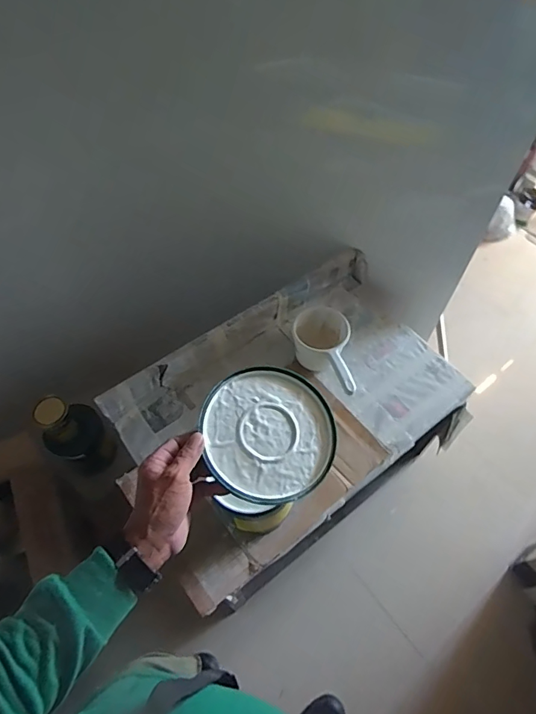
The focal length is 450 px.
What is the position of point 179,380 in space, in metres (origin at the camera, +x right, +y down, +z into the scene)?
(-0.220, 0.058, 1.127)

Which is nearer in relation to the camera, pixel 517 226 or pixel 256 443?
pixel 256 443

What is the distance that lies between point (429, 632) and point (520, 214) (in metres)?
1.797

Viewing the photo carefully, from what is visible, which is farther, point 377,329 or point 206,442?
point 377,329

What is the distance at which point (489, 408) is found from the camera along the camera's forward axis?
201.4 cm

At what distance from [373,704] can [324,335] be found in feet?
3.299

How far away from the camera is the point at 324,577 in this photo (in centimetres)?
136.4

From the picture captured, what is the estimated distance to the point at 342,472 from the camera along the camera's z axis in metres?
1.036

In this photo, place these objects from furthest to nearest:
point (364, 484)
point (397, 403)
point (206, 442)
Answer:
point (397, 403)
point (364, 484)
point (206, 442)

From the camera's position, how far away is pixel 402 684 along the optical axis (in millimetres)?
1237

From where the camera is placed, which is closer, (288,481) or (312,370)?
(288,481)

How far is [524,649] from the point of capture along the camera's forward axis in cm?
129.2

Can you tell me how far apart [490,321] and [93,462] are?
1.802m

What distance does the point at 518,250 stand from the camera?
6.950 feet

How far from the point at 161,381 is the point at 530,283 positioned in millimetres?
1813

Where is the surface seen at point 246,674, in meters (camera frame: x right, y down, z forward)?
(-0.059, 0.869, 1.235)

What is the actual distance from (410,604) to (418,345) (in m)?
0.781

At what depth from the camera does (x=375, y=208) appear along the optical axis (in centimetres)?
121.8

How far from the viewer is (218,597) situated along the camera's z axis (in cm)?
88.4

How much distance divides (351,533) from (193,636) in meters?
0.545

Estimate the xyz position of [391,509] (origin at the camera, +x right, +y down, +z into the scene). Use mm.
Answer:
(402, 494, 1467)

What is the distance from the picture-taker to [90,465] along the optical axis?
53.07 inches

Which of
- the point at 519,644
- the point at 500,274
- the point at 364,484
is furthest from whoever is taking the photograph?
the point at 500,274
